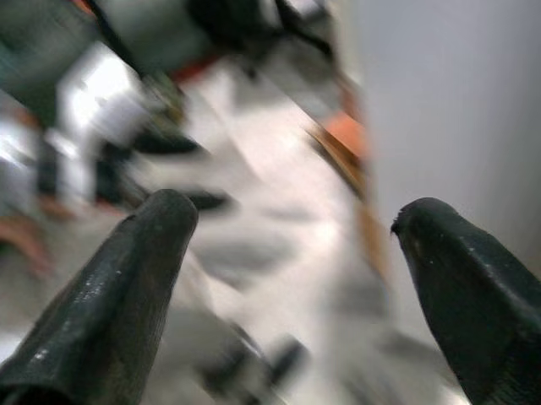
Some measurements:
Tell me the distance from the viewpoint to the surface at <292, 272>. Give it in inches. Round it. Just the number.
36
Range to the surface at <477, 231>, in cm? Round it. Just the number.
7
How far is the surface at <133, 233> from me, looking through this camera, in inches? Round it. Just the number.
3
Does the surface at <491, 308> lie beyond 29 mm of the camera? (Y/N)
Y
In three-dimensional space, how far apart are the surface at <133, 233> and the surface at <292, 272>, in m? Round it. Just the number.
0.86
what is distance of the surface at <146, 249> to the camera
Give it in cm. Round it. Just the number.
7
